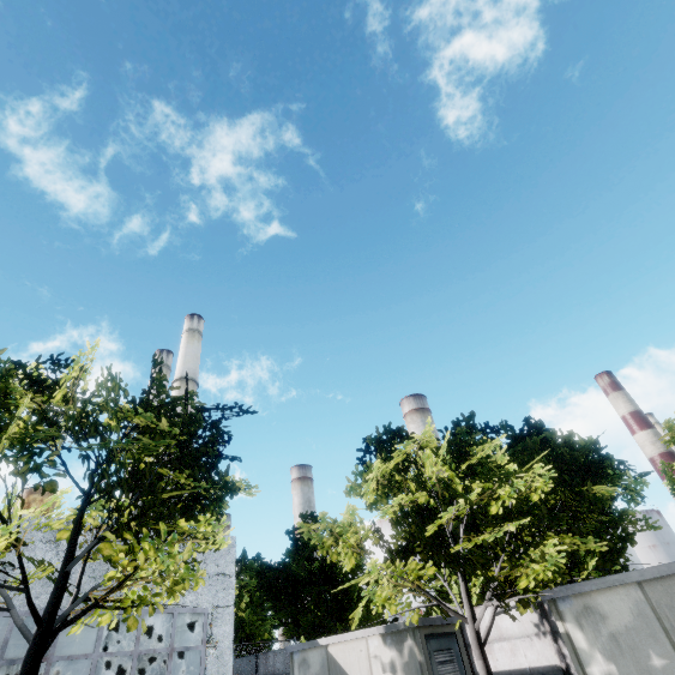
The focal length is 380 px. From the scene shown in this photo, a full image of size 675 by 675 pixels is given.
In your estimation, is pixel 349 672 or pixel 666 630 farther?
pixel 349 672

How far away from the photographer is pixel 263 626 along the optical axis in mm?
23214

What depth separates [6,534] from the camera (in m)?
6.24

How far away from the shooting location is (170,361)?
142 feet

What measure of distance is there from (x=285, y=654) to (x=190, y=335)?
94.7 ft

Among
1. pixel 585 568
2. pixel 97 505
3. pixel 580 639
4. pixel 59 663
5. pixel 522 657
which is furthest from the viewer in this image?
pixel 59 663

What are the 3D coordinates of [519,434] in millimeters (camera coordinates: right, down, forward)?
(7331, 4048, 15740)

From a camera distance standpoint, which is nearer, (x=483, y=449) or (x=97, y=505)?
(x=483, y=449)

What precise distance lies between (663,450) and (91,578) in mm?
77198

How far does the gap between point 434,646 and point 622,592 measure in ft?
16.9

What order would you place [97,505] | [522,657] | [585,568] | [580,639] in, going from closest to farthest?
[580,639]
[97,505]
[522,657]
[585,568]

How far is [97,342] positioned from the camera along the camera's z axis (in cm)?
994

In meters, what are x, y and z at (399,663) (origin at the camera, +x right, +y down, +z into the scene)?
(1.64, 8.79, 10.08)

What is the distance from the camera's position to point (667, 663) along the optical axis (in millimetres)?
6944

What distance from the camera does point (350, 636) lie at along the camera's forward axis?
11.3 m

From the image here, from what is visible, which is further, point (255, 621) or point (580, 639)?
point (255, 621)

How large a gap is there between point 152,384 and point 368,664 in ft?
32.6

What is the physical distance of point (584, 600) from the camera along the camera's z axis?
807 centimetres

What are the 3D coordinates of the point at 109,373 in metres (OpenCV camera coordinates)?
(-5.21, 0.88, 8.51)

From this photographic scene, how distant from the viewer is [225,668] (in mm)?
14366

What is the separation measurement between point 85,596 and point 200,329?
33.0 m

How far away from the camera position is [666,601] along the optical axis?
728 centimetres

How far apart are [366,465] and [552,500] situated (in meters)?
5.13
